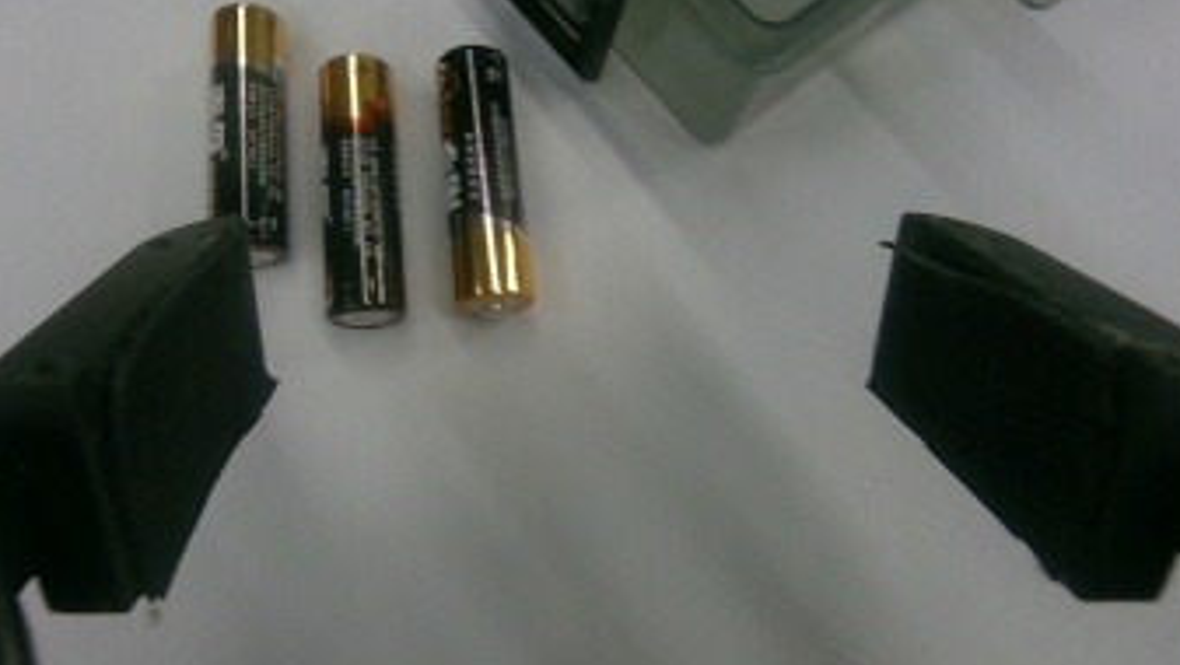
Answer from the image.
**What gripper opening do I need for the AA battery @ [484, 208], in inches?**
Roughly 0.5 inches.

**Depth estimate for the AA battery @ [484, 208], please. Measure in inches.**
Roughly 5.2 inches.

**Could you tell me how long the AA battery @ [484, 208] is in the real world, in inches?**
Roughly 2.0 inches.

